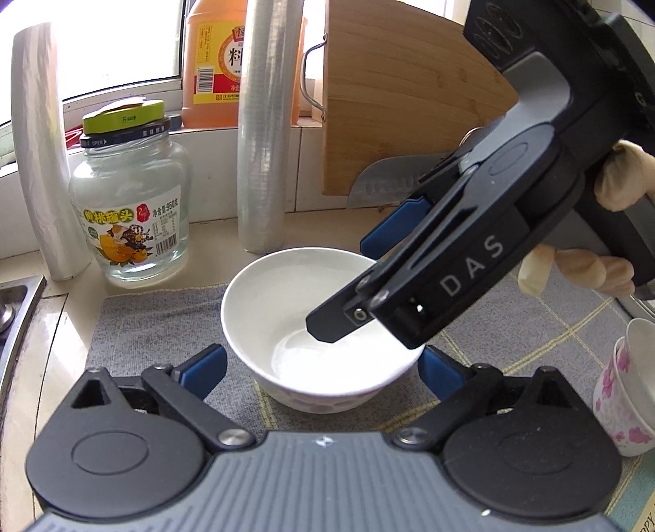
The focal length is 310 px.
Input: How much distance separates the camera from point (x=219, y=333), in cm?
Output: 20.8
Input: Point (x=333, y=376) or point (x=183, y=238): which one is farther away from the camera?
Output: point (x=183, y=238)
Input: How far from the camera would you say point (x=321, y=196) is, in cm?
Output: 38.2
